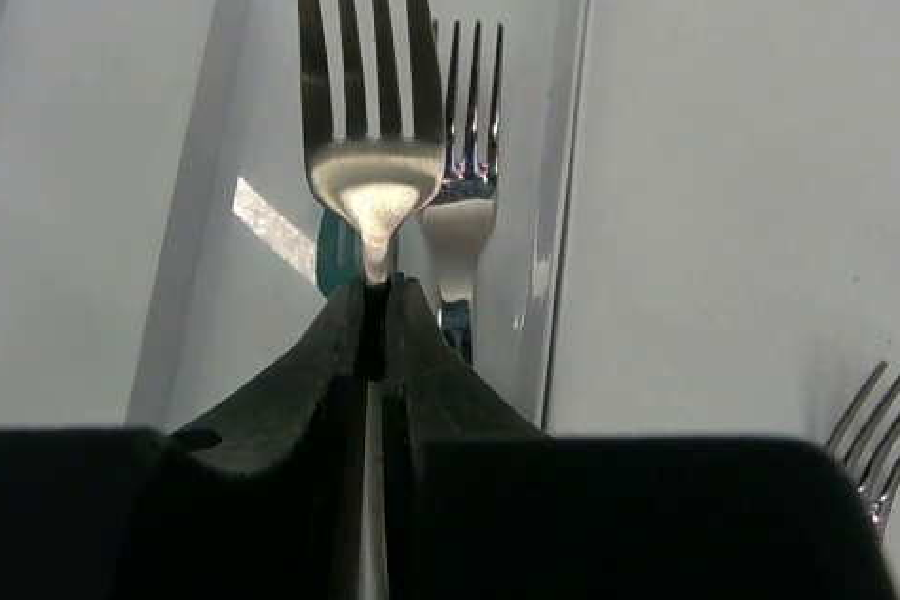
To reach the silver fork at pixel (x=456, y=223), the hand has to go right.
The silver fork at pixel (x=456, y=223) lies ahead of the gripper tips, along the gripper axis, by 53 millimeters.
